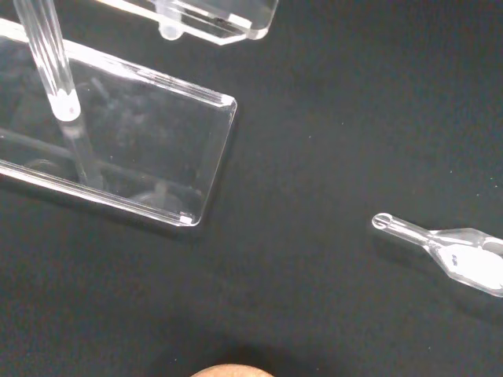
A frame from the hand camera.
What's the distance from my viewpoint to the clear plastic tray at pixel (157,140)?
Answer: 12.2in.
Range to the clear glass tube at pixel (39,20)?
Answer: 8.5in.
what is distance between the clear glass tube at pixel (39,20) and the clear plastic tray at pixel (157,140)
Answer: 4.3in.
